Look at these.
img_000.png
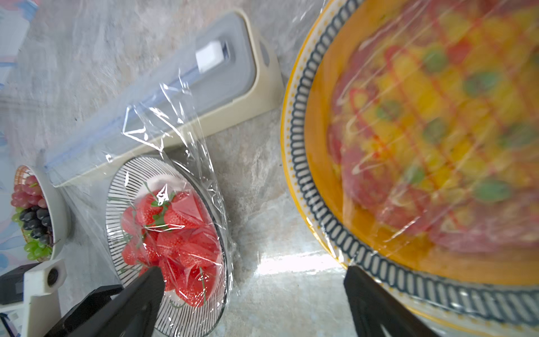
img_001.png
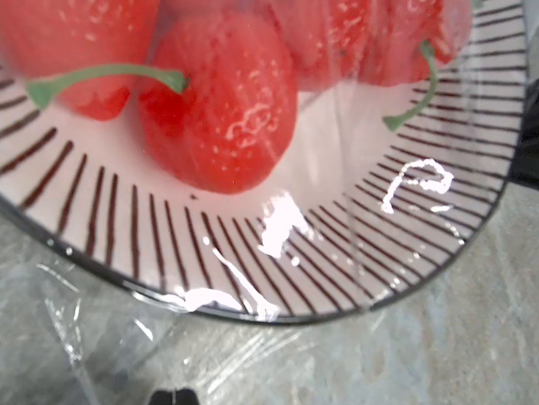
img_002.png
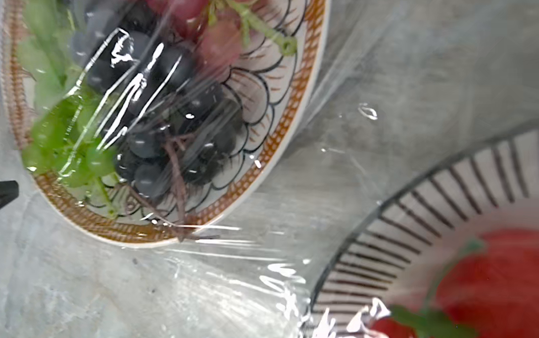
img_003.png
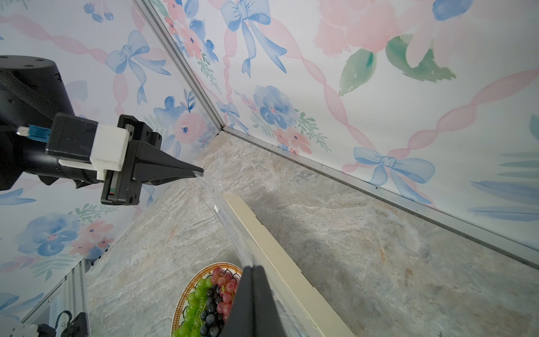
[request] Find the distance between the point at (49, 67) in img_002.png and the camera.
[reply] 18 centimeters
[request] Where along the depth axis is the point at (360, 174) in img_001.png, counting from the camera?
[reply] 13 centimeters
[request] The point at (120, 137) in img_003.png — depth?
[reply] 16 centimeters
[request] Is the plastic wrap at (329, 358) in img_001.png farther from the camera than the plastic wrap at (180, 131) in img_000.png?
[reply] no
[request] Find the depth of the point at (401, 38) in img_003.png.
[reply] 25 centimeters
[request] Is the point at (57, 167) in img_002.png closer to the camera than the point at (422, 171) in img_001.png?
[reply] no
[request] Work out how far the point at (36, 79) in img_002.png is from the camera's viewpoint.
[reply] 19 centimeters
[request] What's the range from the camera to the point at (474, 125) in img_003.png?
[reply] 26 centimeters
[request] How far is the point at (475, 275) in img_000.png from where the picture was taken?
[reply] 11 centimeters
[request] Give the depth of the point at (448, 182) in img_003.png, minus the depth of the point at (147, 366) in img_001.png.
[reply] 24 centimeters
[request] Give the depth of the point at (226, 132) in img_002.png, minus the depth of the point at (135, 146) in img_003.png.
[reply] -6 centimeters
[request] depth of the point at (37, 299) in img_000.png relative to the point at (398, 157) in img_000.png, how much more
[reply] 10 centimeters
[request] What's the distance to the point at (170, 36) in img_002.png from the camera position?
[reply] 16 centimeters
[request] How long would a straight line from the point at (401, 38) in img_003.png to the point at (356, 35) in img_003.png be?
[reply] 6 centimeters
